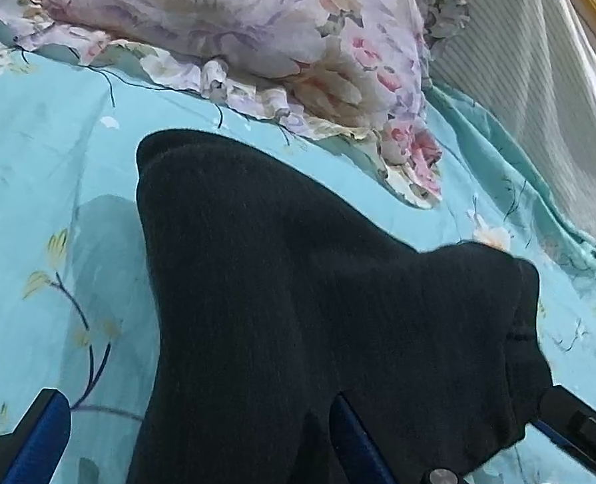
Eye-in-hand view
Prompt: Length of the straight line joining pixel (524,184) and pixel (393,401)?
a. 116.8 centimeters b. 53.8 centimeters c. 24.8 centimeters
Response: b

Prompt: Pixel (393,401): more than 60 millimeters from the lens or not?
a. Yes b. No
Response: a

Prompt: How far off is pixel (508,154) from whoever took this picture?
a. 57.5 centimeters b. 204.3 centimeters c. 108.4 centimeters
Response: a

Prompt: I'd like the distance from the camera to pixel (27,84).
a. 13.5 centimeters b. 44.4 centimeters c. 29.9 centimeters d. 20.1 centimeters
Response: d

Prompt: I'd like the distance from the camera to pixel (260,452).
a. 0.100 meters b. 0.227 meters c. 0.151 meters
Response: a

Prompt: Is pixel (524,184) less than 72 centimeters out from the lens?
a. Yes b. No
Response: a

